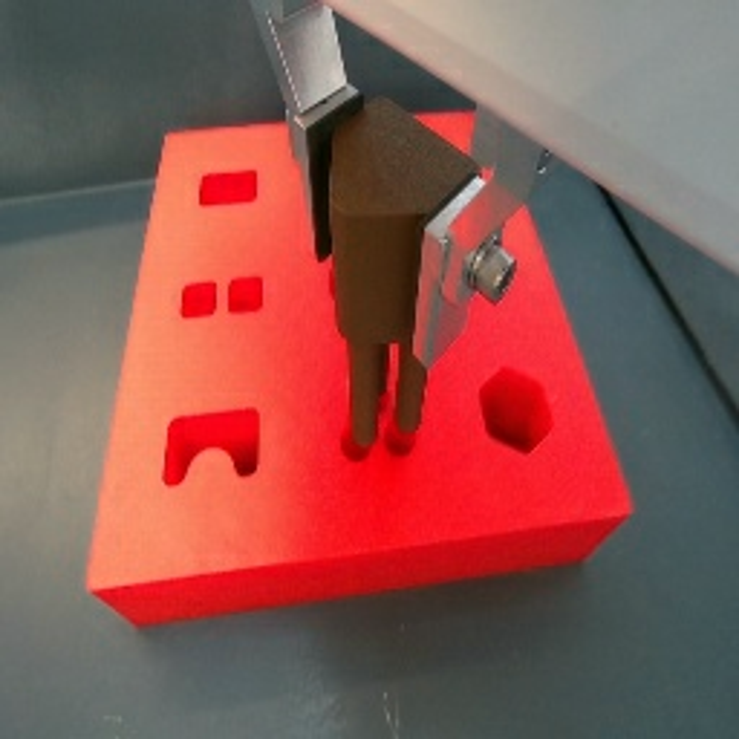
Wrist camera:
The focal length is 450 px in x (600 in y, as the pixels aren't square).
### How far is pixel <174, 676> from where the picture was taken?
8in

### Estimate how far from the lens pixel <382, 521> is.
7in

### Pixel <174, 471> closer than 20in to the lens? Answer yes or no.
yes

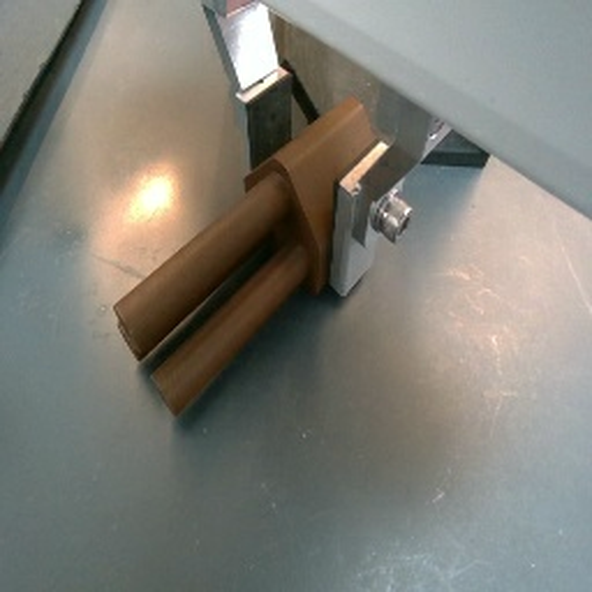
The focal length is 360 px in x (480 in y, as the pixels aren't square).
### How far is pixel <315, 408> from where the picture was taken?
5in

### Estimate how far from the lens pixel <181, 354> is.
5in

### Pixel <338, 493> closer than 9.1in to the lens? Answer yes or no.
yes

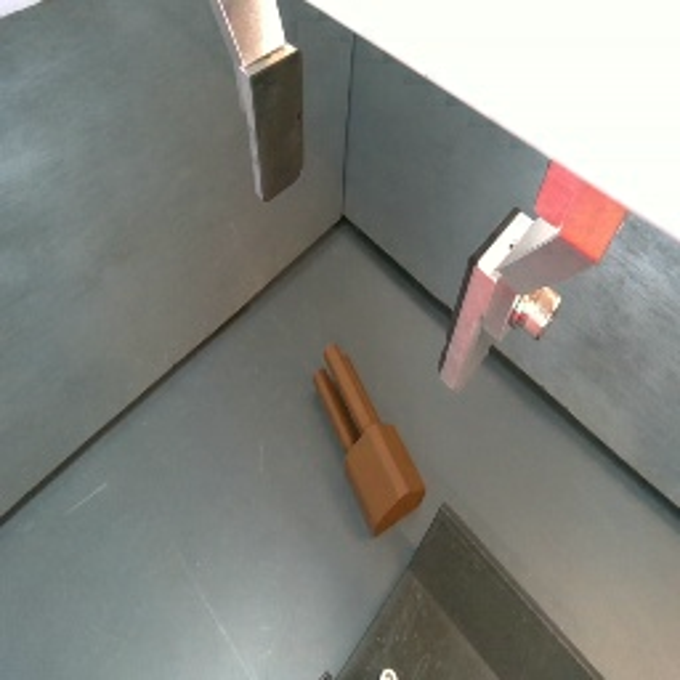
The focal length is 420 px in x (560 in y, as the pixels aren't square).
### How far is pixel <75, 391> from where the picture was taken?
12in

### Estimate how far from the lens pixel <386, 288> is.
15in

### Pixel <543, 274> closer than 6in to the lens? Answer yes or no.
yes

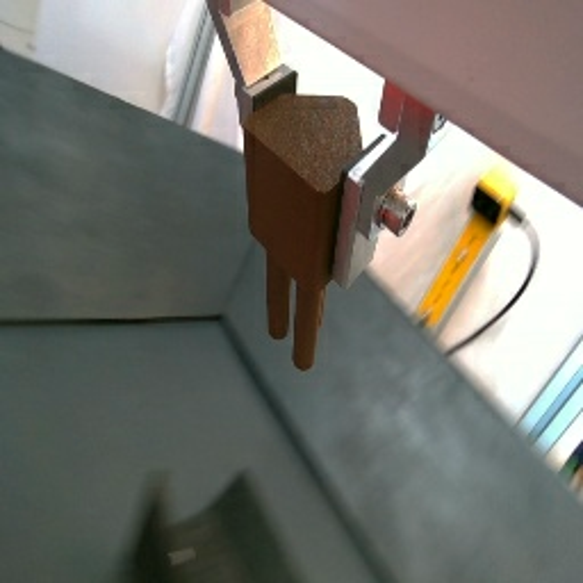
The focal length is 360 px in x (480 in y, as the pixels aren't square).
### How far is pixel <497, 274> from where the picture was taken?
20in

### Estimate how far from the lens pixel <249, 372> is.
20in

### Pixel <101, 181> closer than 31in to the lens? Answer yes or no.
yes

